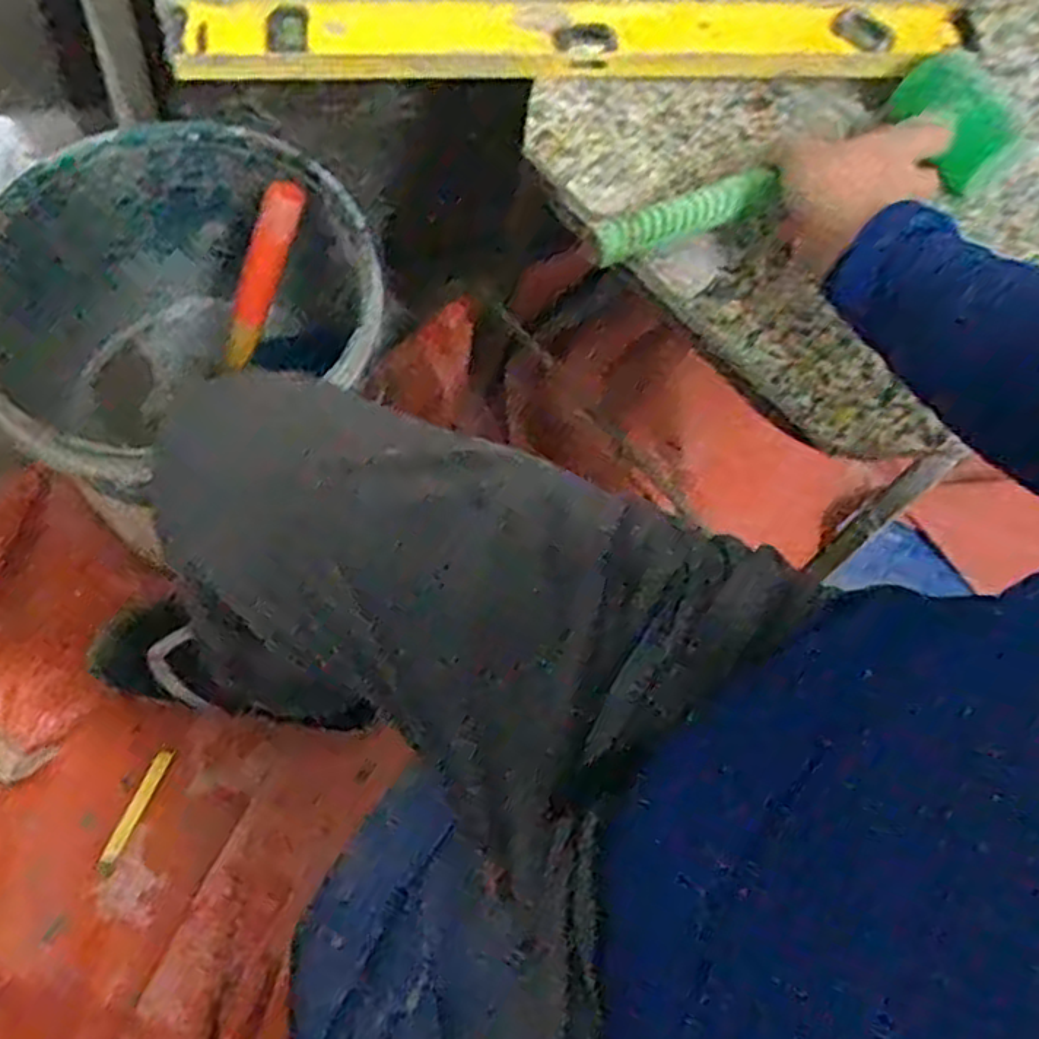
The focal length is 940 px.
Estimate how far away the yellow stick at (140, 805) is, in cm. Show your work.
Endpoints: (168, 750), (100, 873)
Physical size ≈ 12.4 cm
Apparent size = √((168 - 100)² + (873 - 750)²) = 141 px
Distance = focal length × physical size / apparent size = 940 × 12.4 / 141 = 82.7 cm
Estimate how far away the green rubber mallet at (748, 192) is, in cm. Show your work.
Endpoints: (603, 264), (987, 72)
Physical size ≈ 30.6 cm
Apparent size = √((987 - 603)² + (264 - 72)²) = 429 px
Distance = focal length × physical size / apparent size = 940 × 30.6 / 429 = 67.0 cm
